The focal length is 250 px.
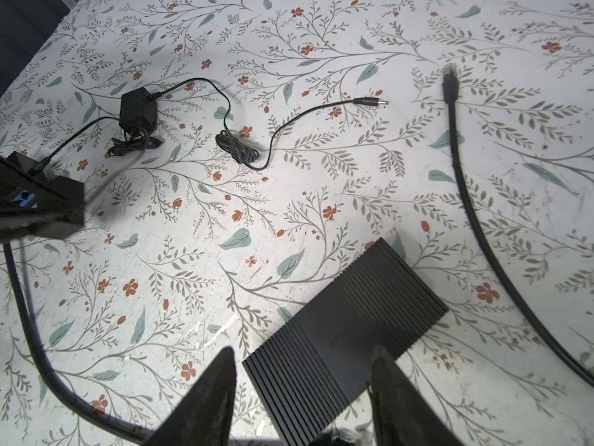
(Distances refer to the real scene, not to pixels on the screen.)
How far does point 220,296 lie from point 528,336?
0.24 m

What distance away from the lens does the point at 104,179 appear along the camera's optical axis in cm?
32.7

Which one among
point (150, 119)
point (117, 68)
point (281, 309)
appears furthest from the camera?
point (117, 68)

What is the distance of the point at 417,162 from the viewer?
0.772 feet

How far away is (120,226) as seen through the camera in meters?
0.29

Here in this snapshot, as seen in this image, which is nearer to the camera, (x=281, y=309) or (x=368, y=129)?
(x=281, y=309)

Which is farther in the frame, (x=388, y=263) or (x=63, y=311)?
(x=63, y=311)

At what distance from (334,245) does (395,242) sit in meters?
0.05

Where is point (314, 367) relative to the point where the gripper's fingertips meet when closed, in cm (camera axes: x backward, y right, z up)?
(-8.3, 1.1, -4.7)

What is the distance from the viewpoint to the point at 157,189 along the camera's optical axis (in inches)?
11.83

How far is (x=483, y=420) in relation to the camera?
0.17 m

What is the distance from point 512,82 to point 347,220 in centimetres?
21.0

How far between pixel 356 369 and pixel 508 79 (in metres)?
0.29

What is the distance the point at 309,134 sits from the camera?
276 mm

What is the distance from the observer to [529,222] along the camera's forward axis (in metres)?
0.20

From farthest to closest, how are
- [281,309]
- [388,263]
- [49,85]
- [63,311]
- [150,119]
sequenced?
[49,85] > [150,119] > [63,311] > [281,309] > [388,263]

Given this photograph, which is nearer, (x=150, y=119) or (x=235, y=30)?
(x=150, y=119)

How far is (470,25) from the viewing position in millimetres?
272

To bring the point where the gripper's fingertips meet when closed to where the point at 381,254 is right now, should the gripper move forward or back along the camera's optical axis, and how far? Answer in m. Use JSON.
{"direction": "forward", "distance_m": 0.095}

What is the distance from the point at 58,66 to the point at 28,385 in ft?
1.57

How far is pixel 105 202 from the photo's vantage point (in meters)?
0.31

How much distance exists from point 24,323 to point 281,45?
0.42 m

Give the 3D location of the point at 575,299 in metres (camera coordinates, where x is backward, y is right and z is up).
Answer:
(-0.175, 0.200, -0.051)

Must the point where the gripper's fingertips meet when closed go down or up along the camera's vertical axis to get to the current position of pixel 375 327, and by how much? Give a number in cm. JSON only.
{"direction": "down", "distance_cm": 2.0}

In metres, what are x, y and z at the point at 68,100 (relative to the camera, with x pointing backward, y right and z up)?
(-0.405, -0.365, 0.184)

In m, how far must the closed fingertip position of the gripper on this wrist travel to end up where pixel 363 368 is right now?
0.10

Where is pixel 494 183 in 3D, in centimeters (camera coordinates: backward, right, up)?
(-21.3, 17.3, 3.2)
